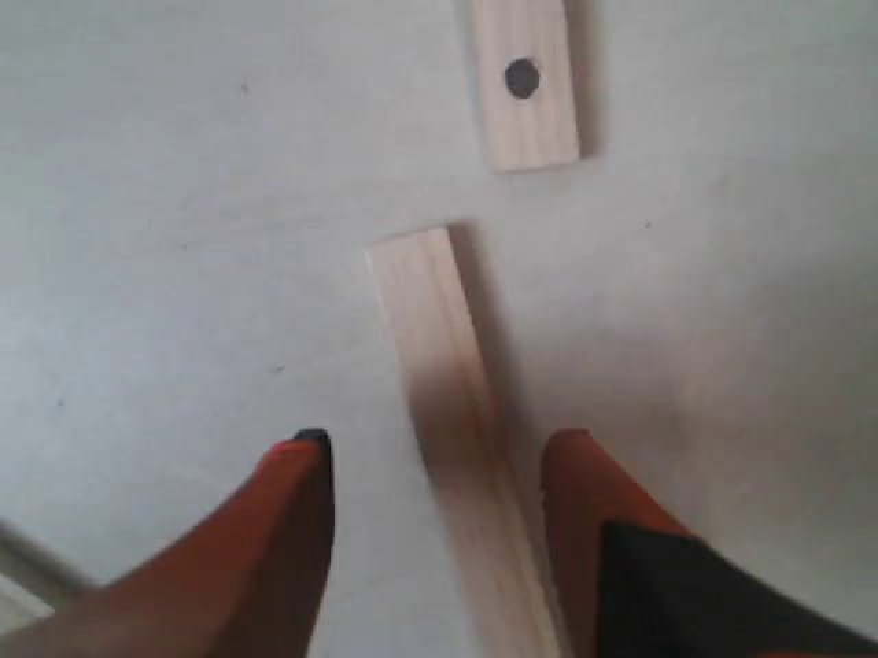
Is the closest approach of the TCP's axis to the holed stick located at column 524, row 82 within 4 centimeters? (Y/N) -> N
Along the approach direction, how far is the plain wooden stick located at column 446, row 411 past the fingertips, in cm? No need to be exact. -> 2 centimeters
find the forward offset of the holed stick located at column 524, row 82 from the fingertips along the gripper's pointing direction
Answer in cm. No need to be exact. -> 3 centimeters
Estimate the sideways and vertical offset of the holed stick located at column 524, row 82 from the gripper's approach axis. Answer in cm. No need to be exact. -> 2 centimeters right, 7 centimeters up
